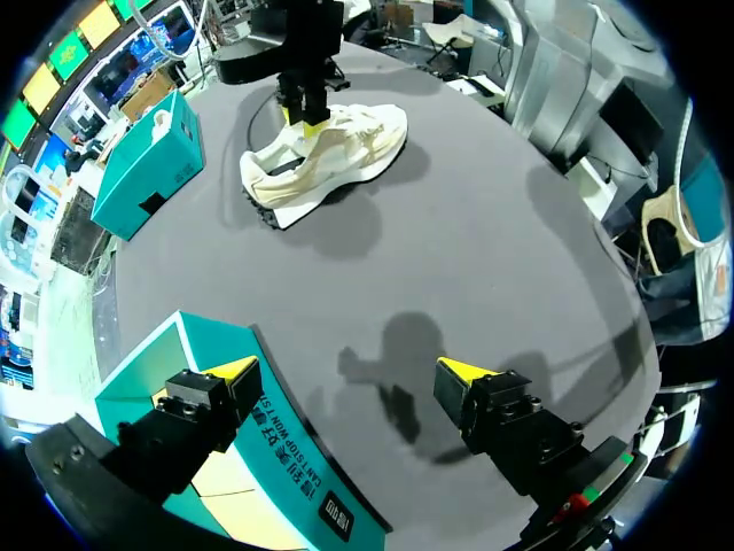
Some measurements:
Q1. Work out how far the point at column 458, row 148 is from the camera's viewpoint. A rough figure will do.
A1. 36 cm.

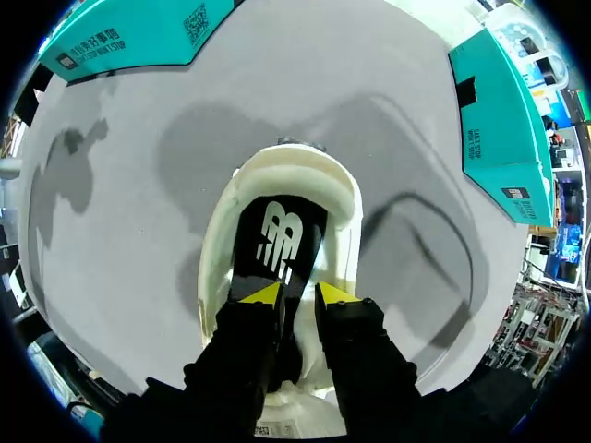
Q2. Work out how far the point at column 140, row 170 is from the camera's viewpoint. A rough figure will do.
A2. 15 cm.

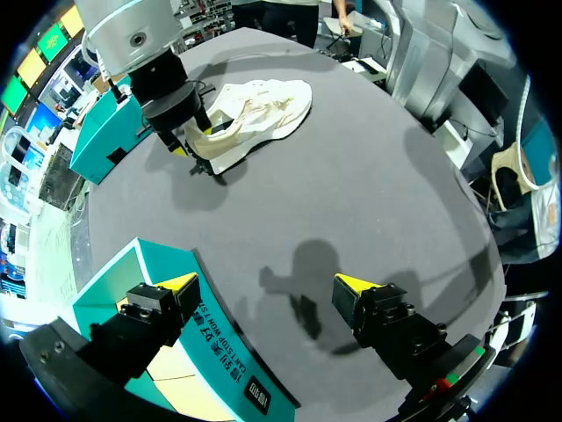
Q3. Work out how far the point at column 143, row 155 is from the camera's viewpoint. A rough figure will do.
A3. 41 cm.

